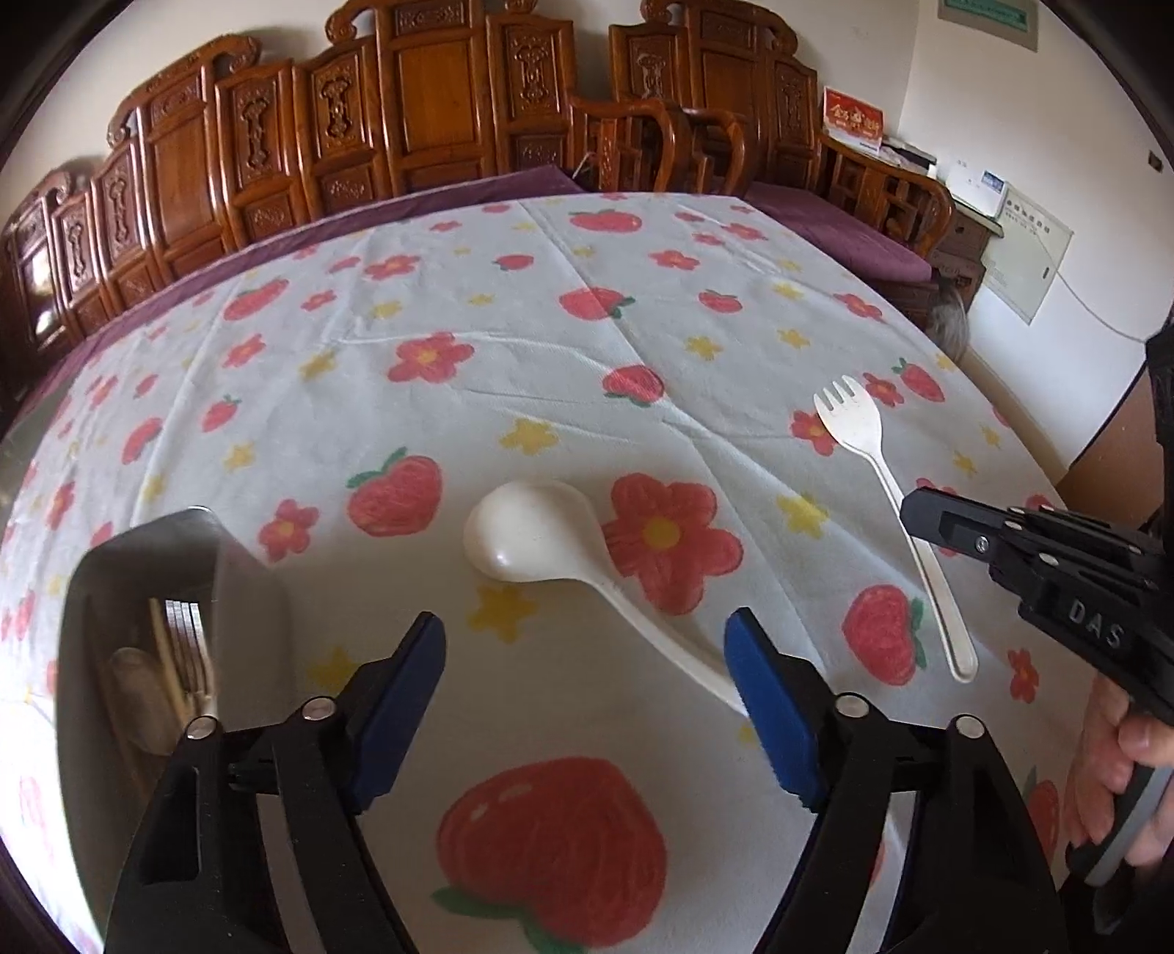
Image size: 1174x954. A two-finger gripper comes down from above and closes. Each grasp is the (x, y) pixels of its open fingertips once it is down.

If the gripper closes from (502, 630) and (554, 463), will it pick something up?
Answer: Yes

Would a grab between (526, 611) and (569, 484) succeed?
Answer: Yes

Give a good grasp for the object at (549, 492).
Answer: [[500, 624], [575, 473]]

